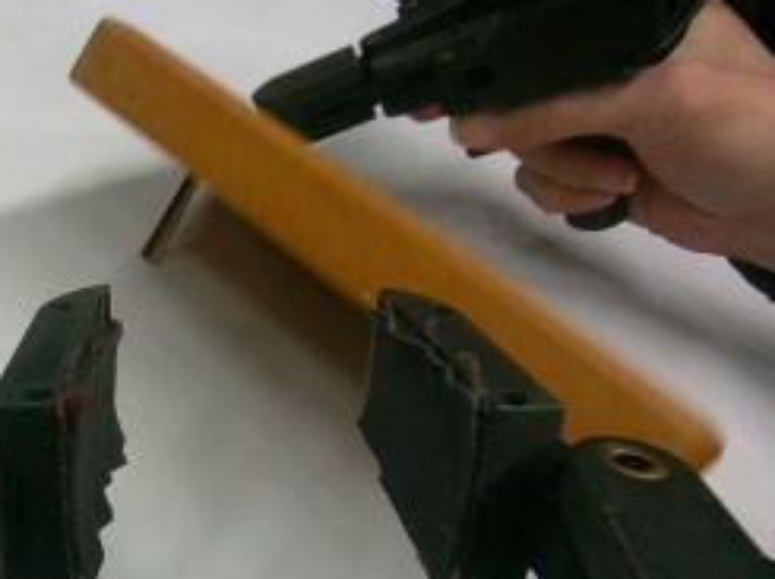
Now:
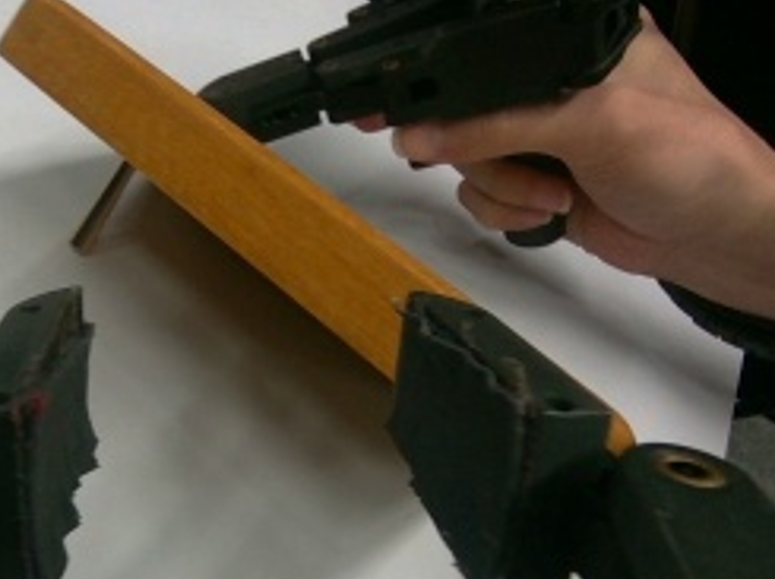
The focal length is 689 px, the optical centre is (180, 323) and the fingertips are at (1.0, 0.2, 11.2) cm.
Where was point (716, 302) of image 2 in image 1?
out of view
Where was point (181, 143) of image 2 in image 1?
[236, 150]
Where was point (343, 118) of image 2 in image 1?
[398, 111]
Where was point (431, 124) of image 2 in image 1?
[489, 112]
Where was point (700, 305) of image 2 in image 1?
out of view
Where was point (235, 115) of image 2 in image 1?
[289, 115]
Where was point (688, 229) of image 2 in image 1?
[761, 203]
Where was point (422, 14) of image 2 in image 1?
[475, 2]
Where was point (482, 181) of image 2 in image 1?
[541, 166]
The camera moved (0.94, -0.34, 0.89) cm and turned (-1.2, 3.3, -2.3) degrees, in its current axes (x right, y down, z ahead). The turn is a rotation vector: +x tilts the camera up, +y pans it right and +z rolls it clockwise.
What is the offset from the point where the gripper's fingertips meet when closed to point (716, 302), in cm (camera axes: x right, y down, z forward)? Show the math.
Same point in image 1: out of view, so can't triangulate
Depth by eye ~ 25.5 cm
Right of the camera ~ 20.1 cm
Down from the camera ~ -0.8 cm
Offset = (right, down, depth) - fingertips = (20.1, -0.8, 25.5) - (1.0, 0.2, 11.2) = (19.1, -1.0, 14.3) cm
If I closed now, would that point be between the fingertips? no
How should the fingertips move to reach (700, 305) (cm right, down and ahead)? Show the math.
Same point in image 1: out of view, so can't triangulate
Depth by eye ~ 26.1 cm
Right of the camera ~ 19.9 cm
Down from the camera ~ -0.7 cm
Offset = (right, down, depth) - fingertips = (19.9, -0.7, 26.1) - (1.0, 0.2, 11.2) = (18.9, -0.9, 14.9) cm
If I closed now, would that point be between the fingertips? no
